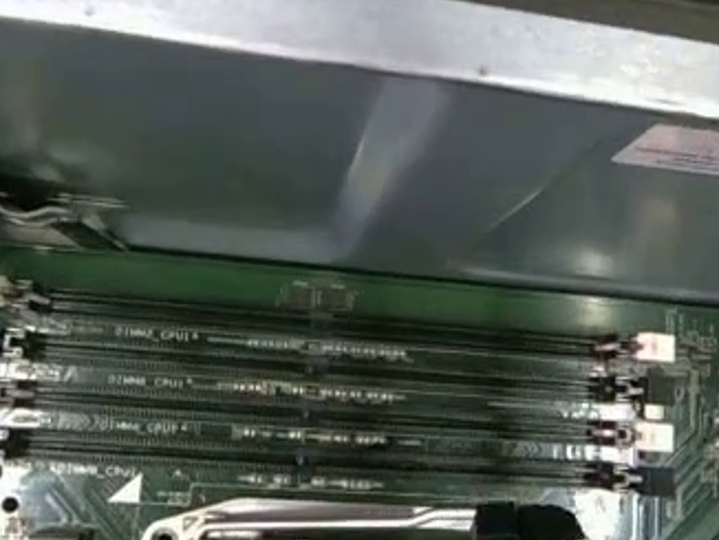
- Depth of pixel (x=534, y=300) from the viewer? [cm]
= 21.4
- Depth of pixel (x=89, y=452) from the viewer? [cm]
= 19.9
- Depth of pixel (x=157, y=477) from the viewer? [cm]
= 20.1
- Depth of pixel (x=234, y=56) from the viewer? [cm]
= 6.4
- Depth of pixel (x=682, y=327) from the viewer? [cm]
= 21.9
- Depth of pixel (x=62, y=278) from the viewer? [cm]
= 20.4
